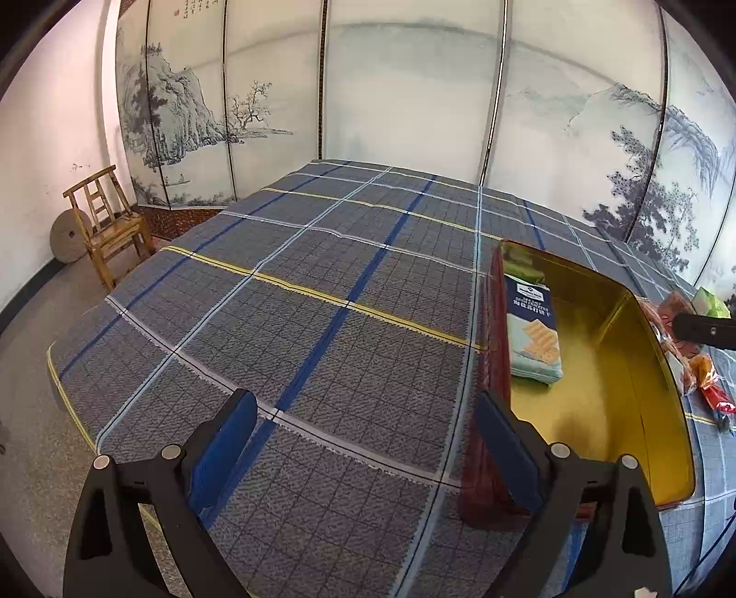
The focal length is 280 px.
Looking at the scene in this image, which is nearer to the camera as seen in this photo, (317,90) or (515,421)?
(515,421)

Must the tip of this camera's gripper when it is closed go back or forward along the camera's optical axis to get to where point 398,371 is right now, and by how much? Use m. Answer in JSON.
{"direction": "forward", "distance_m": 0.060}

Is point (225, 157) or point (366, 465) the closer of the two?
point (366, 465)

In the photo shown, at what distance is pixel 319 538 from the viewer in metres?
0.108

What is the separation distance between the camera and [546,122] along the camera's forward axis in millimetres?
496

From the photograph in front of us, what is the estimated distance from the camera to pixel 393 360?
0.197 m

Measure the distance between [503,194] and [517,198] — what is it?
0.033 m

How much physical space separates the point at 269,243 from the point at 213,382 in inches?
7.40

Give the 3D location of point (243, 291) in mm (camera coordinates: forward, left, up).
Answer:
(243, 113, 20)

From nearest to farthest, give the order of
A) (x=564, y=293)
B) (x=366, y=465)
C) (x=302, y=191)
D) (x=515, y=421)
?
(x=515, y=421)
(x=366, y=465)
(x=564, y=293)
(x=302, y=191)

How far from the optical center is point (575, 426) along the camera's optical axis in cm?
15.5

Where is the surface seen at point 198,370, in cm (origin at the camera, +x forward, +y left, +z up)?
(17.5, 12.1, -4.1)

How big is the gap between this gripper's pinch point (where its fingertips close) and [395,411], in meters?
0.049

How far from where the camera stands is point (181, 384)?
0.164 meters

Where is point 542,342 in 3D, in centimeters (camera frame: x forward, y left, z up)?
(19.2, -13.9, -2.3)

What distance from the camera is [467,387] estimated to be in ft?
0.601

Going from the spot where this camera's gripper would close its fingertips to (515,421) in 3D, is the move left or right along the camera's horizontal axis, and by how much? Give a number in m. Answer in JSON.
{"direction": "right", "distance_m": 0.052}

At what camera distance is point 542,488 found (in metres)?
0.054

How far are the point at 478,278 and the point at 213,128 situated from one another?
1230 mm

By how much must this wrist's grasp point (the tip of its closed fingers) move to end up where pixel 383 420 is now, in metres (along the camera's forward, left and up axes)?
(0.032, -0.011, -0.030)

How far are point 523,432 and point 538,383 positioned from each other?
13.4 centimetres

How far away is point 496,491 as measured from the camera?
92 mm

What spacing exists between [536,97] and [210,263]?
804mm

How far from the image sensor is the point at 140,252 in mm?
1417

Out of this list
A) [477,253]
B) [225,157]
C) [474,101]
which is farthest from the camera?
[225,157]

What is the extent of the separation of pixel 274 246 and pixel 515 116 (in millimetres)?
690

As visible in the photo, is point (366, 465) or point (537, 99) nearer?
point (366, 465)
